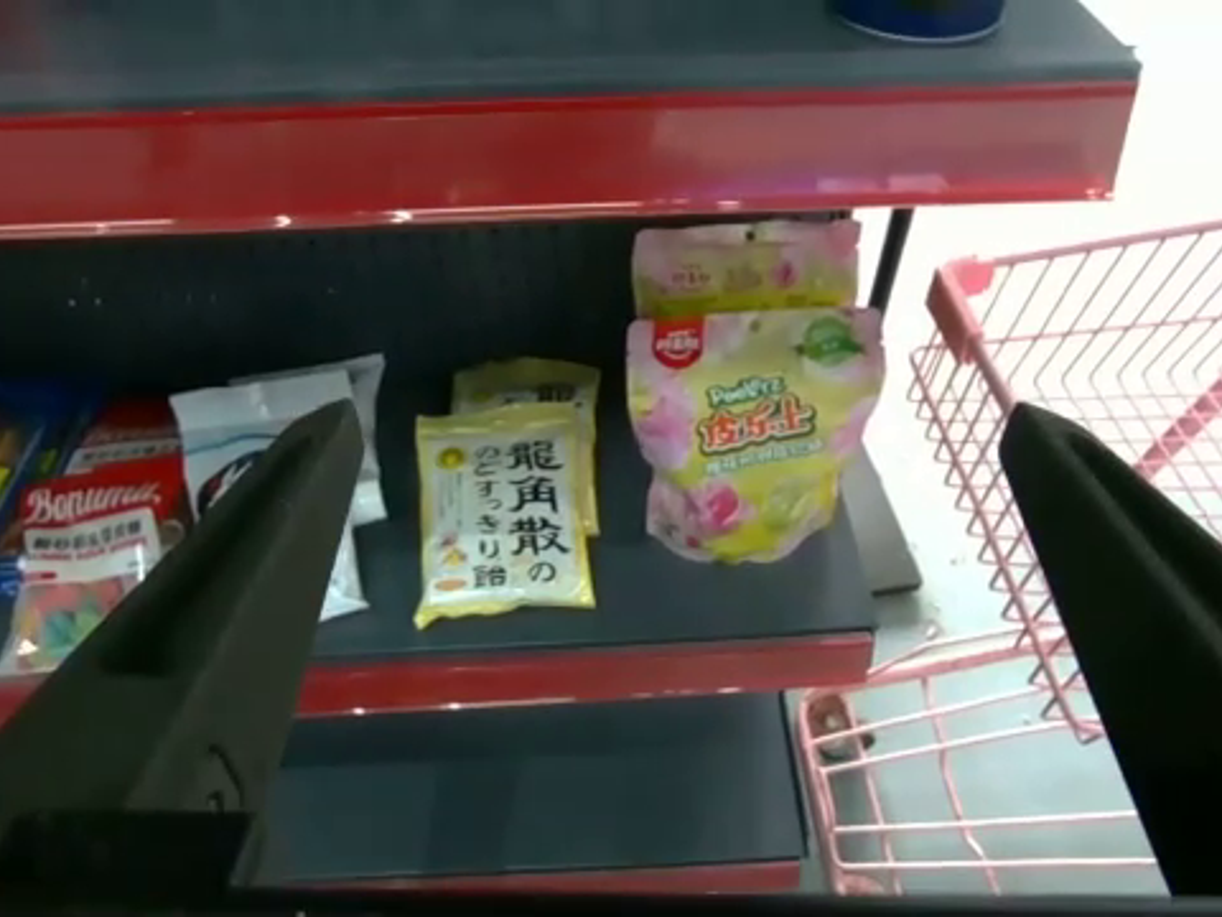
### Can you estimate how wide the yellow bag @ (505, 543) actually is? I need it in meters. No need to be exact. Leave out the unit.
0.12

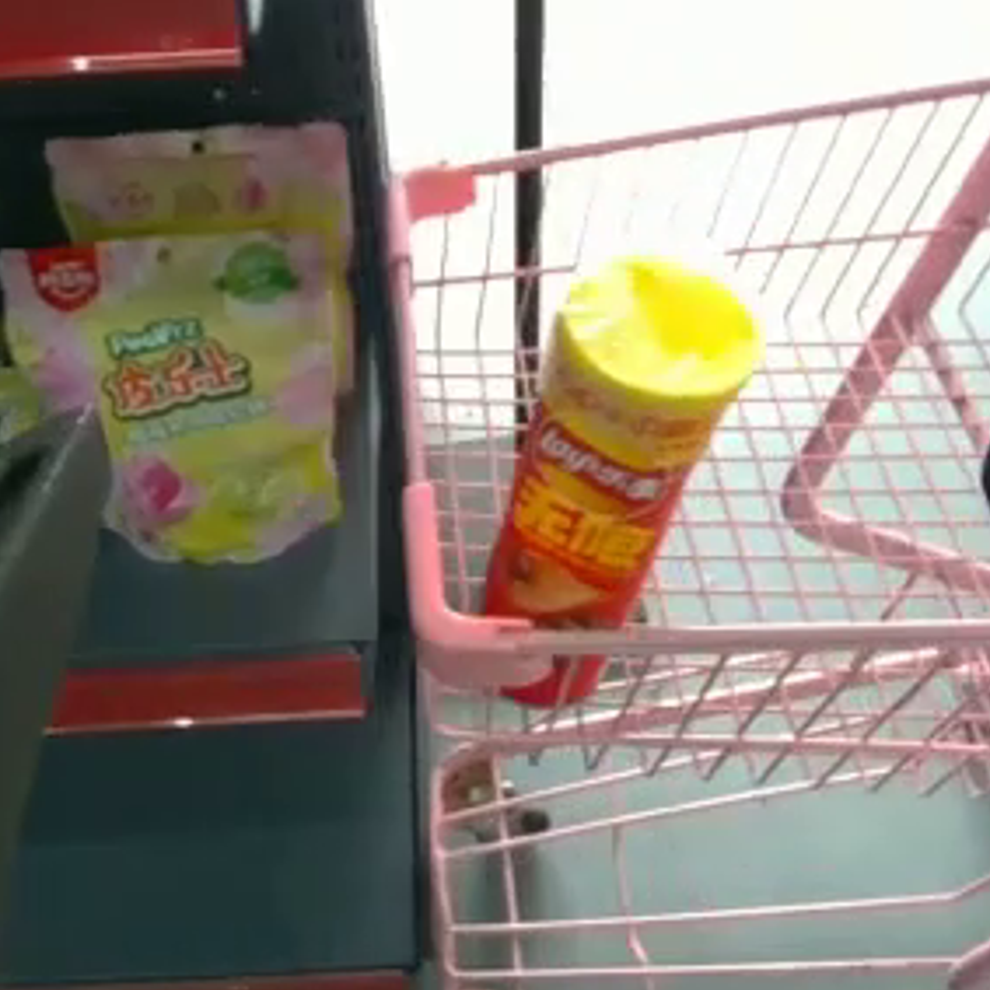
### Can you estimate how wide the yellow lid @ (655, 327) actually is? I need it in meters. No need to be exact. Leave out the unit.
0.07

